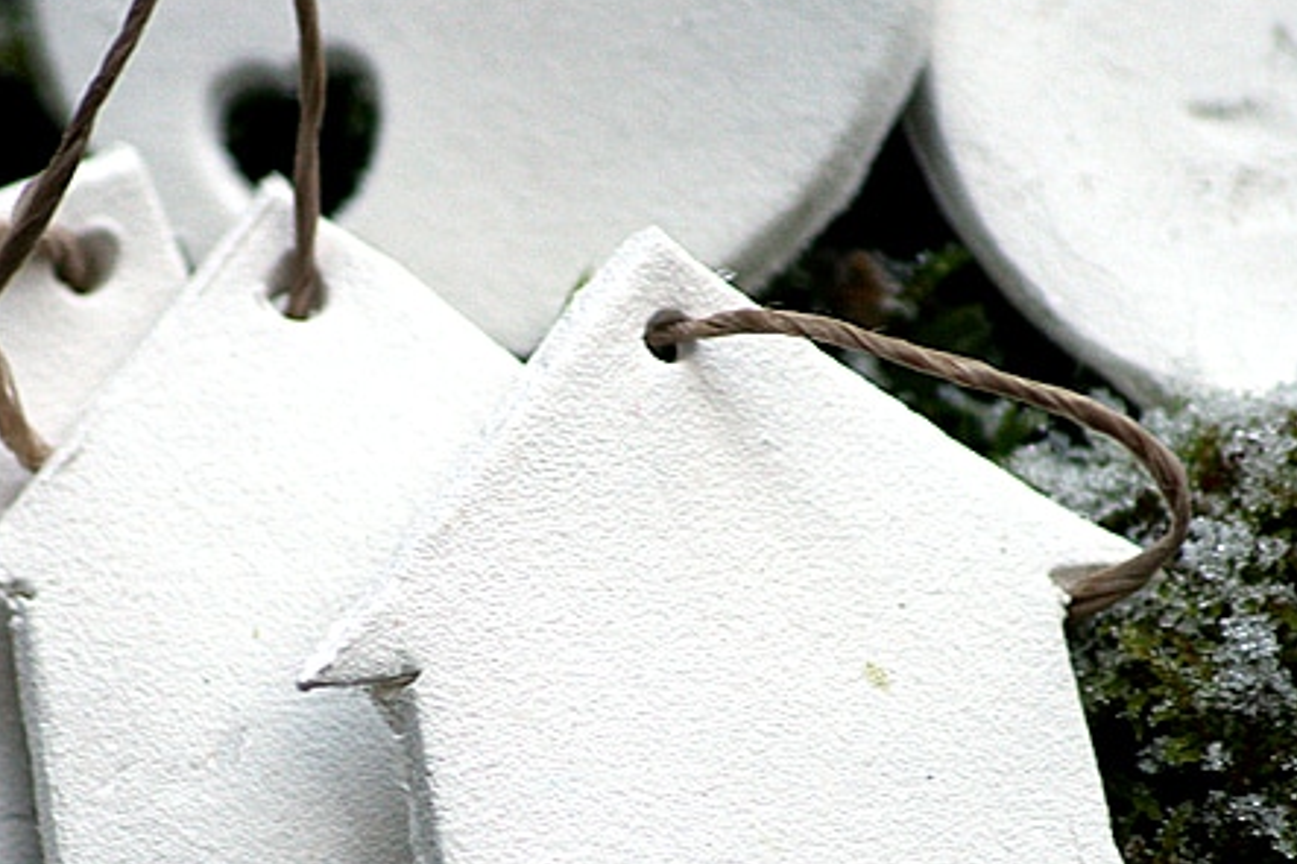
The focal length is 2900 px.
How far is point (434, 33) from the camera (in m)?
0.230
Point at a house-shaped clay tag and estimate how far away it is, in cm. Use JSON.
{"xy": [223, 745], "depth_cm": 18.7}
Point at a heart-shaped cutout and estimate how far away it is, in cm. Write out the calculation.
Position in the image: (279, 127)
Opposite edges: (223, 118), (376, 136)
Apparent span = sqrt((376 - 223)^2 + (136 - 118)^2) = 154 px
True span ≈ 1.3 cm
Depth = focal length * true span / apparent span = 2900 * 1.3 / 154 = 24.5 cm
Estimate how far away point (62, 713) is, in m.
0.187
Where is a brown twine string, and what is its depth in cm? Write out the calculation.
Position in the image: (996, 385)
Opposite edges: (651, 320), (1184, 525)
Apparent span = sqrt((1184 - 651)^2 + (525 - 320)^2) = 571 px
True span ≈ 3.7 cm
Depth = focal length * true span / apparent span = 2900 * 3.7 / 571 = 18.8 cm
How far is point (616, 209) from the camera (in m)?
0.222
